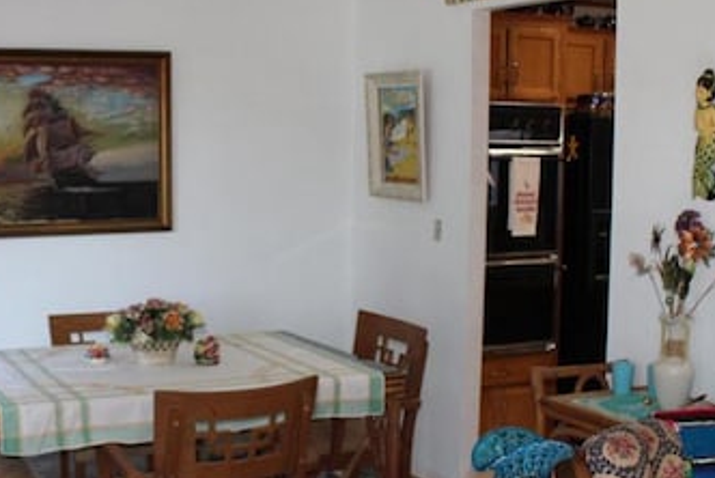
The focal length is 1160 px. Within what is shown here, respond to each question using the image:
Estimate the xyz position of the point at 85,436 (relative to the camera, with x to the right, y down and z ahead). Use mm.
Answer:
(-816, 592, 3420)

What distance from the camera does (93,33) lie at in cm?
536

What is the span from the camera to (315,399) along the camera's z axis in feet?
11.7

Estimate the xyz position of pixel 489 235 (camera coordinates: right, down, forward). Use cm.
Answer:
(59, -1, 528)

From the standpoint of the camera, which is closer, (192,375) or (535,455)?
(535,455)

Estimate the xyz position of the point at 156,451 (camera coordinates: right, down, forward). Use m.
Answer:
(-0.57, 0.61, 3.27)

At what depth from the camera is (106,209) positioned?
5423 millimetres

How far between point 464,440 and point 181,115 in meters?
2.03

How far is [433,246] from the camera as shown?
528cm

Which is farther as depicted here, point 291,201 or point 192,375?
point 291,201

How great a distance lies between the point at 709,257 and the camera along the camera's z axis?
12.8 feet

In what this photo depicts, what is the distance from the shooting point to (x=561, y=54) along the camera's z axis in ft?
18.0

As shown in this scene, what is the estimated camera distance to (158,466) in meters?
3.25

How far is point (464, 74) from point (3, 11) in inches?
81.8

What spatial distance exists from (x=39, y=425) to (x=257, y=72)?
281cm

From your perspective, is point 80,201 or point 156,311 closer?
point 156,311

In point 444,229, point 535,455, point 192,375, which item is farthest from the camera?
point 444,229

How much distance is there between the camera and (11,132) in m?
5.17

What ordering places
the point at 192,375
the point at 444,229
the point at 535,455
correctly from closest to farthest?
the point at 535,455
the point at 192,375
the point at 444,229

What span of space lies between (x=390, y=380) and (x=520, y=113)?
6.10ft

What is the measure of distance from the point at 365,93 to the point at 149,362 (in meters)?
2.30

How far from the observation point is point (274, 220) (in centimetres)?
585

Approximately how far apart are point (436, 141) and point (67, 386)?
2.26m
